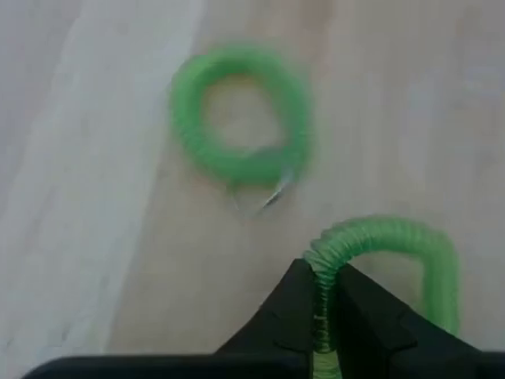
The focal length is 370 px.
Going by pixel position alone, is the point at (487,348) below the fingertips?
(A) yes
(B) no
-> A
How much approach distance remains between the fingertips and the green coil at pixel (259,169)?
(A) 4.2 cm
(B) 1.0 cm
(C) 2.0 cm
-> C
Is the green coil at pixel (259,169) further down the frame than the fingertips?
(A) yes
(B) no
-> B
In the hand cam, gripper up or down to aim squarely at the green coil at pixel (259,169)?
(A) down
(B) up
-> B
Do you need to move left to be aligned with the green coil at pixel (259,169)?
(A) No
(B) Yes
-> B
